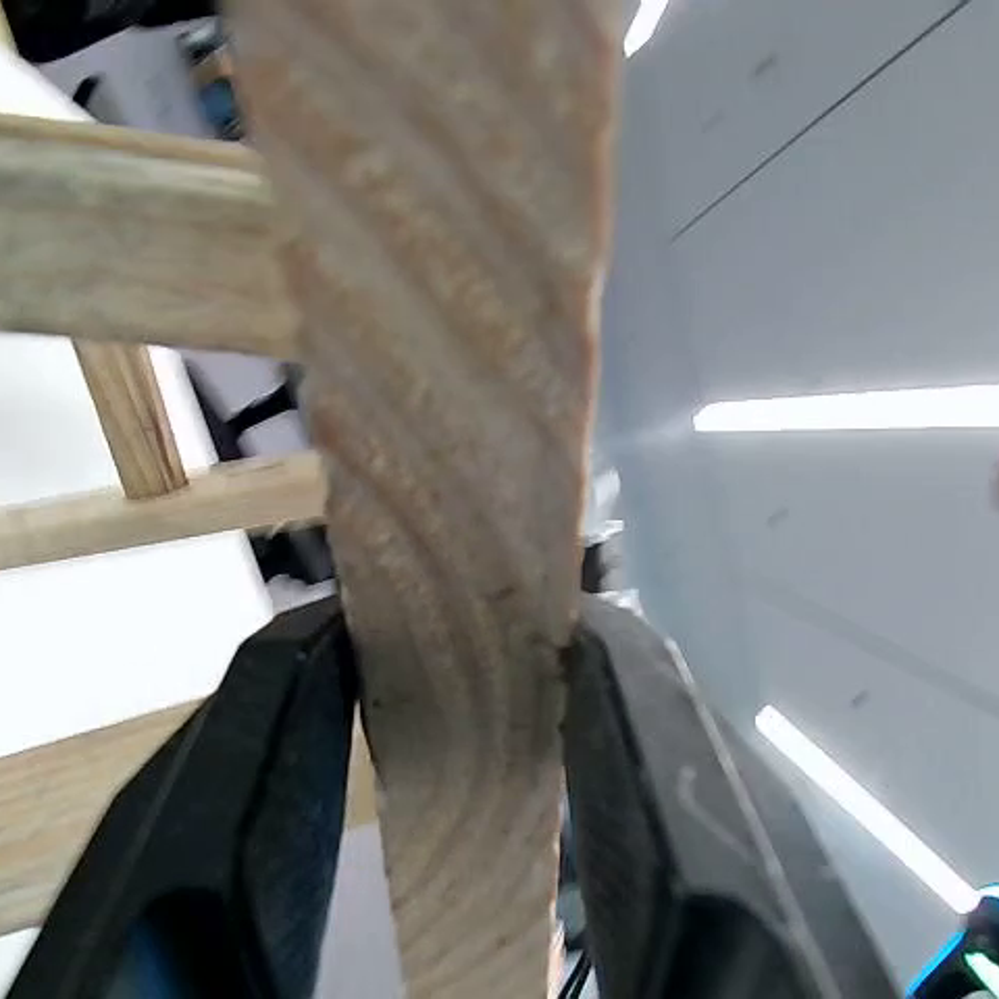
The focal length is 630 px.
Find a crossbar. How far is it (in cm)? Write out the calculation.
Pixel: (138, 415)
Opposite edges: (103, 424), (162, 404)
Span in pixels = sqrt((162 - 103)**2 + (424 - 404)**2) = 62 px
Actual span ~ 2.2 cm
Depth = focal length * actual span / span in pixels = 630 * 2.2 / 62 = 22.4 cm
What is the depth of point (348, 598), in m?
0.078
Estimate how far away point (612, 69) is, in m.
0.061
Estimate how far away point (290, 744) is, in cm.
6.4
